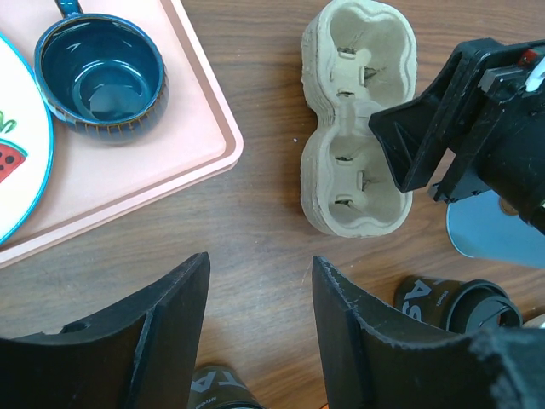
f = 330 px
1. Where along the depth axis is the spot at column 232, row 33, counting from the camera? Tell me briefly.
Somewhere near 33.0 cm.
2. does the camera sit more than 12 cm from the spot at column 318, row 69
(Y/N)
Y
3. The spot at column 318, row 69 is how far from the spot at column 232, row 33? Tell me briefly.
Roughly 10.6 cm.
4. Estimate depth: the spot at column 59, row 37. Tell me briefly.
Roughly 21.6 cm from the viewpoint.
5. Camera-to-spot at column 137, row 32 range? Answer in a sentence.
It's 22.5 cm away.
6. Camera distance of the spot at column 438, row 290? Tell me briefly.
Roughly 34.5 cm.
